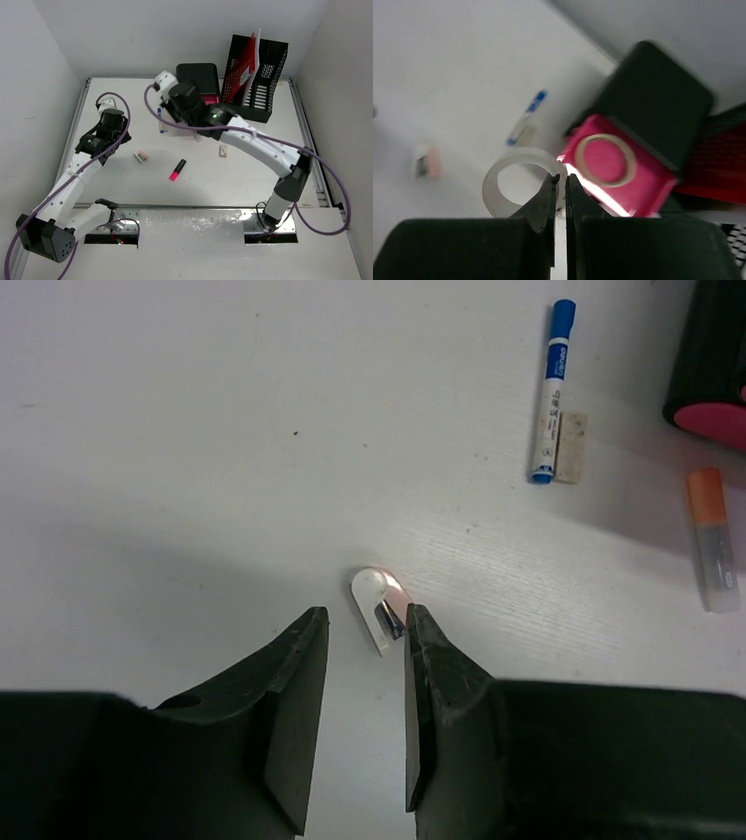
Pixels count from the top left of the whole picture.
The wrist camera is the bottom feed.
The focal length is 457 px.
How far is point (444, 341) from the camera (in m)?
0.348
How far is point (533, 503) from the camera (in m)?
0.356
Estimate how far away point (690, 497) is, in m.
0.365
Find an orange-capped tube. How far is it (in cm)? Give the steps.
Location: (713, 536)
Edges: (701, 468), (723, 613)
Apparent size = sqrt((723 - 701)^2 + (613 - 468)^2) = 147 px
Physical size ≈ 11.8 cm
Depth = focal length * physical size / apparent size = 457 * 11.8 / 147 = 36.7 cm
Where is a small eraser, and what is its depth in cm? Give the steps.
Location: (572, 446)
Edges: (567, 484), (575, 412)
Apparent size = sqrt((575 - 567)^2 + (484 - 412)^2) = 72 px
Physical size ≈ 5.6 cm
Depth = focal length * physical size / apparent size = 457 * 5.6 / 72 = 35.5 cm
